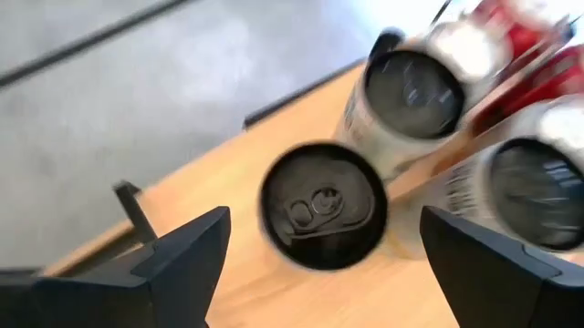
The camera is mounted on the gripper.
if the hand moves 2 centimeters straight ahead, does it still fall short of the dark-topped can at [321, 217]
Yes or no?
no

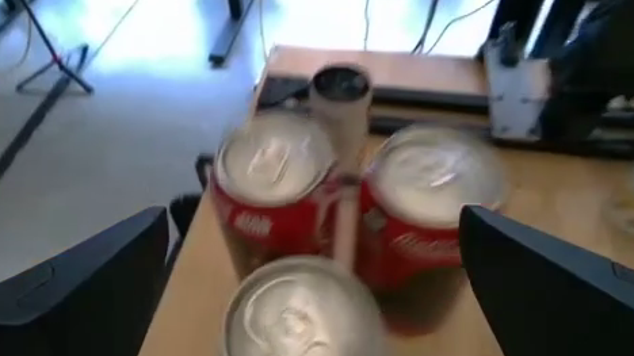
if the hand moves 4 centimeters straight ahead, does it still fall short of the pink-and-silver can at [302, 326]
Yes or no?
no

